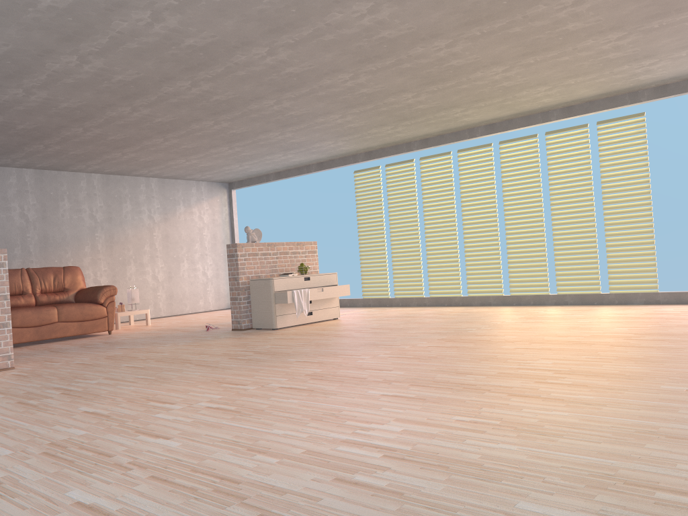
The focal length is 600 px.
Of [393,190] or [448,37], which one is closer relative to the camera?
[448,37]

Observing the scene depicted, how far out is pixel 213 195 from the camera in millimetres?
11474

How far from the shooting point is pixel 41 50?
4.47m

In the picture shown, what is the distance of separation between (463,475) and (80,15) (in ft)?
12.2

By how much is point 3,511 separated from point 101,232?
27.6 feet

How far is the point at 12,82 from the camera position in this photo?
16.8ft

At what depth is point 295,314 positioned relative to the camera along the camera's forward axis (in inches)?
284

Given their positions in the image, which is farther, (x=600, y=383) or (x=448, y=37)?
(x=448, y=37)

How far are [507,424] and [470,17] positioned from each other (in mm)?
3166

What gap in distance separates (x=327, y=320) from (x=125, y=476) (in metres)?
5.66

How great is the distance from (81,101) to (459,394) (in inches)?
186

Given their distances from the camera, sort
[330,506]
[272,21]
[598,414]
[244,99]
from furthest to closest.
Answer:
[244,99] → [272,21] → [598,414] → [330,506]

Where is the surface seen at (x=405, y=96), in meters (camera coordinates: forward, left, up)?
(6.42, -0.66, 1.74)

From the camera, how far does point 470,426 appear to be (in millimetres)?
2481

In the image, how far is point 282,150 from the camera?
351 inches

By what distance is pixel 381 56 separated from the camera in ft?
16.8

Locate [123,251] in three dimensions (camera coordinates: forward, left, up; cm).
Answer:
(998, 370, 11)

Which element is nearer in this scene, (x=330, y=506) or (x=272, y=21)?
(x=330, y=506)

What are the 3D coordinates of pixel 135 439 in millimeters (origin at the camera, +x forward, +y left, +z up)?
(2649, 928, -805)

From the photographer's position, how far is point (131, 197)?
10.2m

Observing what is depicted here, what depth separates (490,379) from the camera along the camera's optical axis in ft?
11.1

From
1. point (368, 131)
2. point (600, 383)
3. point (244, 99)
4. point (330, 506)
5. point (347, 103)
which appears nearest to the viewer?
point (330, 506)

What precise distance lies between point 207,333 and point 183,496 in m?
5.33
